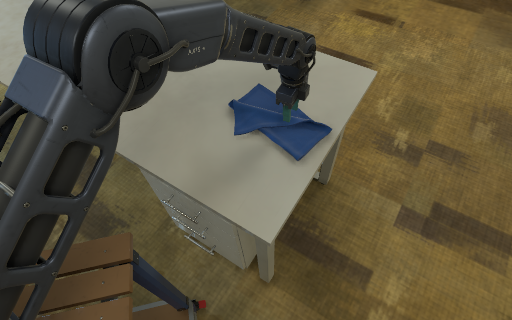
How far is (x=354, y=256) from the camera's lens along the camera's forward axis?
4.939ft

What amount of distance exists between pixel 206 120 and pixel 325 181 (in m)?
0.89

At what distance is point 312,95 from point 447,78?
5.279ft

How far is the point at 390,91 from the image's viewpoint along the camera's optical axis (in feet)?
6.96

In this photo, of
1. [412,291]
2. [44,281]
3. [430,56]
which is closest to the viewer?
[44,281]

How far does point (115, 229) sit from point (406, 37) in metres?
2.47

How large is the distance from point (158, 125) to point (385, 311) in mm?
1230

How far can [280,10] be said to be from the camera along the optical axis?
2.74m

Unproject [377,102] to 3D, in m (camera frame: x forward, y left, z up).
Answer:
(2.068, -0.808, 0.382)

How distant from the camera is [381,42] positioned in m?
2.42

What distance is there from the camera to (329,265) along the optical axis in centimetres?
148.6

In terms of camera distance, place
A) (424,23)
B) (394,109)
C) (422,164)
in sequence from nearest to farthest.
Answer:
(422,164), (394,109), (424,23)

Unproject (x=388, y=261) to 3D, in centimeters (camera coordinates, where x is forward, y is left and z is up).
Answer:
(148.5, -63.2, -48.4)

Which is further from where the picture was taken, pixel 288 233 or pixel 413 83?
pixel 413 83

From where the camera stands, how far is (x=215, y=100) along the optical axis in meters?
1.09

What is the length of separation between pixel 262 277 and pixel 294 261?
0.608 feet

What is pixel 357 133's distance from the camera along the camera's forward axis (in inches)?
75.93

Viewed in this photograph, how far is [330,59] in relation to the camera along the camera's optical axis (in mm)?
1187

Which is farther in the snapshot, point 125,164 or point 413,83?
point 413,83

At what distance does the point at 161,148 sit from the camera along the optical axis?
0.98m

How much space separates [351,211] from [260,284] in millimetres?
602

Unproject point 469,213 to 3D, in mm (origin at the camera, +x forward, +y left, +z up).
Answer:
(1604, -1100, -276)

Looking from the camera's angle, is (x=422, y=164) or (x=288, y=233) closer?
(x=288, y=233)
